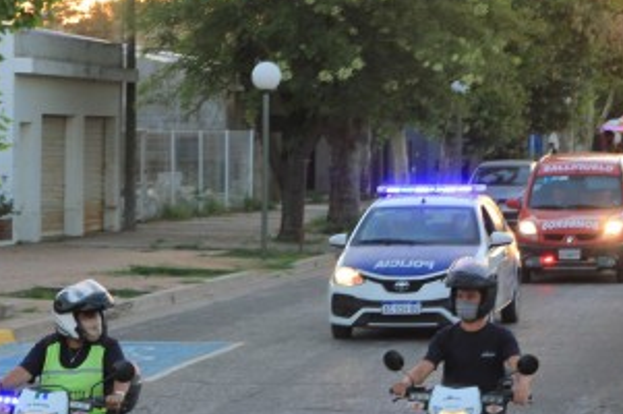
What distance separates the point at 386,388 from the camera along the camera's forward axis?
58.2 ft

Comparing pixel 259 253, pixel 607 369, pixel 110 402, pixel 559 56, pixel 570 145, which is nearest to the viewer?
pixel 110 402

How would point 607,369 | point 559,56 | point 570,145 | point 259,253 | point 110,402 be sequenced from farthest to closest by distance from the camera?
point 570,145 → point 559,56 → point 259,253 → point 607,369 → point 110,402

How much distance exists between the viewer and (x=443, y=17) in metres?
39.2

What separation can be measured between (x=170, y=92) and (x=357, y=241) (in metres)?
25.0

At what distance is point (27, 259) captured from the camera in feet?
113

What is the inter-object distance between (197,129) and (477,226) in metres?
31.9

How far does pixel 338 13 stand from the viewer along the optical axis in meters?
37.9

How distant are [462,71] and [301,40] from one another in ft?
10.6

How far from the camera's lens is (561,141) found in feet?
247

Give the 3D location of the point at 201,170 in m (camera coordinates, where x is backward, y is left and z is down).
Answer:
(-53.74, 2.84, -0.94)

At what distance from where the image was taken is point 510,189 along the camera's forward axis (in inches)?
1697

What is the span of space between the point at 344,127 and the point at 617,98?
3798cm

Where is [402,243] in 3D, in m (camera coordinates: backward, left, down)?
(-23.02, -1.01, 0.40)

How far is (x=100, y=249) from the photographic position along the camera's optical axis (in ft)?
125

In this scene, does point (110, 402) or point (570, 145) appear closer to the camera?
point (110, 402)

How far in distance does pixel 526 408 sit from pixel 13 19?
9.91m

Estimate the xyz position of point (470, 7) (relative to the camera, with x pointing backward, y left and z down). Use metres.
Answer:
(-39.25, -3.02, -3.78)

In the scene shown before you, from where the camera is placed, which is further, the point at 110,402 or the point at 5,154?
the point at 5,154

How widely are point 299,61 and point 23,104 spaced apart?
542cm

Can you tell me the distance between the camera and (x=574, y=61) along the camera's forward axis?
52086 mm

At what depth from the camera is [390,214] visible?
23.7 metres

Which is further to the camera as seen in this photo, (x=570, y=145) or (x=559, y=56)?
(x=570, y=145)
